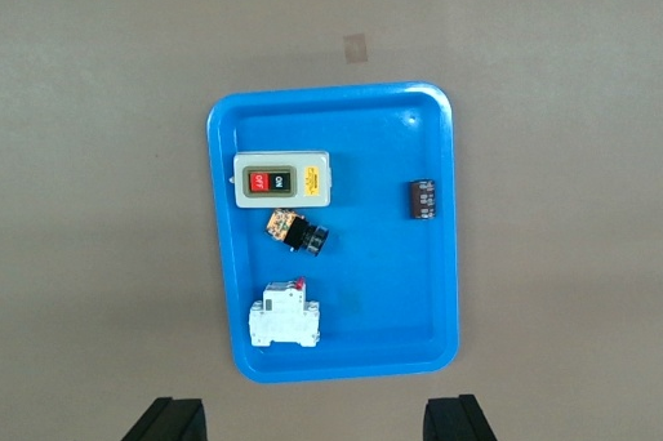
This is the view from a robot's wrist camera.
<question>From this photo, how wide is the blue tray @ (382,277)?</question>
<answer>26.2 cm</answer>
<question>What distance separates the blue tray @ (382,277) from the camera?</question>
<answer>59.2 cm</answer>
